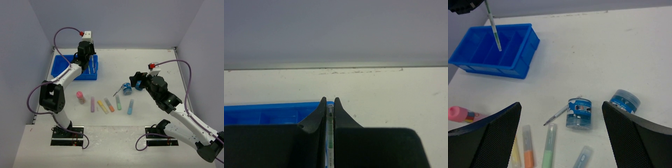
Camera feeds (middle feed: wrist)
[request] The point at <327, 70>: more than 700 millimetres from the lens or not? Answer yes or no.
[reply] no
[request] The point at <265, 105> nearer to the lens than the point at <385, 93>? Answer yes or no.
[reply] yes
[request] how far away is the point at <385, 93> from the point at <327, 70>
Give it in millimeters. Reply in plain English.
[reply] Taking depth into account, the point at <327, 70> and the point at <385, 93> are 198 millimetres apart.
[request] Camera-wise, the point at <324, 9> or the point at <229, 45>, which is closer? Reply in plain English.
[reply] Between the point at <324, 9> and the point at <229, 45>, the one more in the foreground is the point at <324, 9>.
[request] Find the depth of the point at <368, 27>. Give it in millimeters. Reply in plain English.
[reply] The point at <368, 27> sits 366 millimetres from the camera.
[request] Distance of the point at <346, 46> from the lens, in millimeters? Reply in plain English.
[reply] The estimated depth of the point at <346, 46> from the camera is 419 millimetres.
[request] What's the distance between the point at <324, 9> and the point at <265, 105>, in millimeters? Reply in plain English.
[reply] The distance of the point at <324, 9> from the point at <265, 105> is about 252 millimetres.
